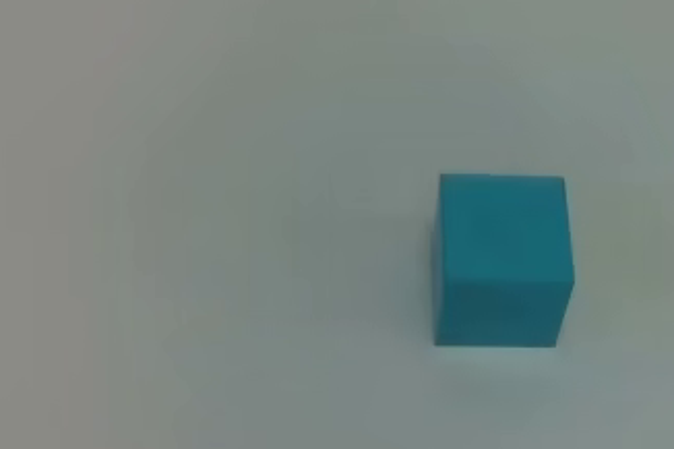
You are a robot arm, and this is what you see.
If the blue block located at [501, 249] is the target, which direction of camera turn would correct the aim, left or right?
right
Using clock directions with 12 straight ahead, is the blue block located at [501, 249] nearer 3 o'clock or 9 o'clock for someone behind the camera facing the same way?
3 o'clock
